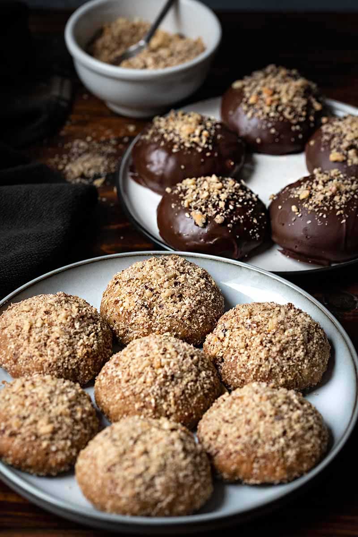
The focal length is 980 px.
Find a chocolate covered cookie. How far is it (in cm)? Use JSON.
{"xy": [185, 150], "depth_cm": 61.1}
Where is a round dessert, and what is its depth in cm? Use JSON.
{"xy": [144, 469], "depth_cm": 42.3}
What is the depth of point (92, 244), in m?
0.61
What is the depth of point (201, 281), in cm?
51.9
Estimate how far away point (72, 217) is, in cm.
58.6
